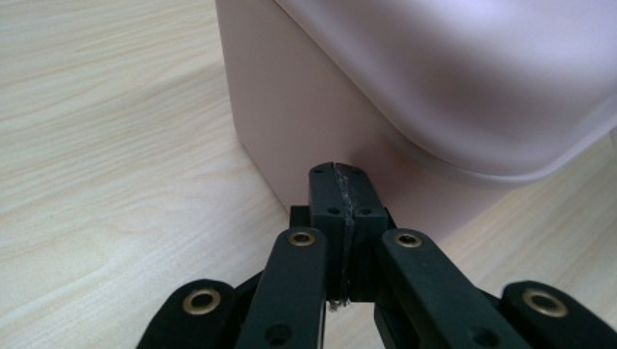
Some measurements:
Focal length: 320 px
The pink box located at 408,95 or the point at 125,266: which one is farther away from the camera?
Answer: The point at 125,266.
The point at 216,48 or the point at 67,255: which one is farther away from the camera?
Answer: The point at 216,48.
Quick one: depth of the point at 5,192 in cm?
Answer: 18.8 cm.
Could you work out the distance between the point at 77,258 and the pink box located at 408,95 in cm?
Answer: 19.0 cm.
